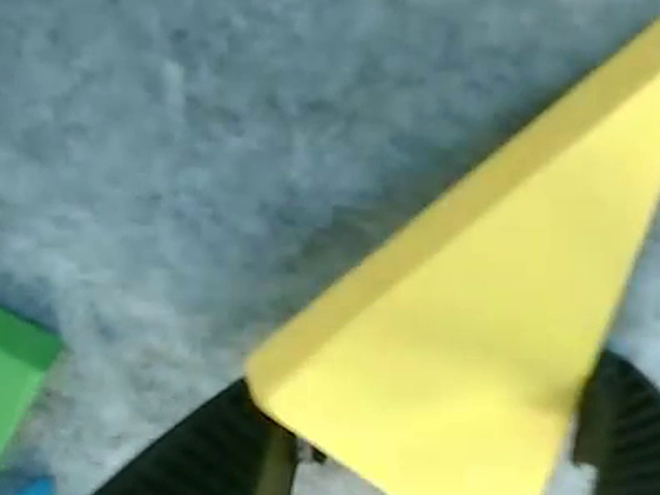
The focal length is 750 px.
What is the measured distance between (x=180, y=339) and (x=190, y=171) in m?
0.030

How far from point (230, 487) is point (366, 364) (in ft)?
0.073

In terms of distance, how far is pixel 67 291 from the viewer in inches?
4.77

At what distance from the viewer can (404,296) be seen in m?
0.093

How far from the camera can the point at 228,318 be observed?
12.0cm

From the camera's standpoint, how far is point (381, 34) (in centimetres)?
9.4

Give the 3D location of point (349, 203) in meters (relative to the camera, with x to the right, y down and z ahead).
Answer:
(0.003, -0.006, 0.107)

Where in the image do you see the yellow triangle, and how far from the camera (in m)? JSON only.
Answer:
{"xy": [509, 276], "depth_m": 0.095}

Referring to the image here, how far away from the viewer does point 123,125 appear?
0.345ft

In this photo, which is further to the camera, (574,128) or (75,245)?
(75,245)

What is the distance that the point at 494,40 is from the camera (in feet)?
0.305

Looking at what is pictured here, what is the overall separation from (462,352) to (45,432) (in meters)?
0.080

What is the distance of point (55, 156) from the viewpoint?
10.9 cm

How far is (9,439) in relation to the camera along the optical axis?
0.127m

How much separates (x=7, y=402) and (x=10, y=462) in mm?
27

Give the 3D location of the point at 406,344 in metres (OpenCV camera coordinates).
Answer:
(0.010, 0.013, 0.097)

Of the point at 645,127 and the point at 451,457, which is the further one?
the point at 451,457
